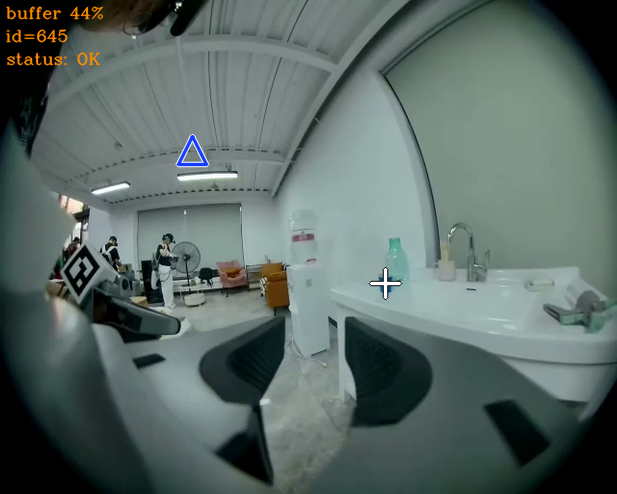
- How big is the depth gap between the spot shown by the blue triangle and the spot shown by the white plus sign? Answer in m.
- ~1.42 m
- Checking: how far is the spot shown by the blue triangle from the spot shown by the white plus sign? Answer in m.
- ~3.51 m
